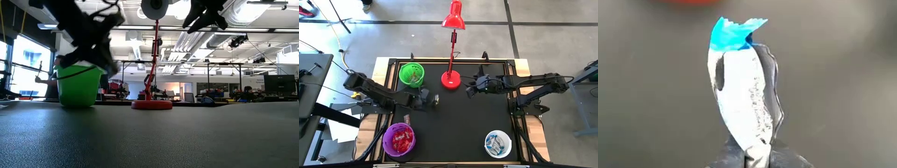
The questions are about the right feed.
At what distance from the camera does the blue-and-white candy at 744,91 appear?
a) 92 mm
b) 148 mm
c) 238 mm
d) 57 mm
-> a)
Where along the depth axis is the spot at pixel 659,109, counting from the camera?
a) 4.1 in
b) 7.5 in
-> b)
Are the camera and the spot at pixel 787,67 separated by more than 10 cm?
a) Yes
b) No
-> a)
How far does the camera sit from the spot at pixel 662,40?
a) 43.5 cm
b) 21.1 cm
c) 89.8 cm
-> b)
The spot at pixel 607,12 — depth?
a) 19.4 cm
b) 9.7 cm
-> a)
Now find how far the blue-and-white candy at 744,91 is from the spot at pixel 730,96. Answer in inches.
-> 0.2 in
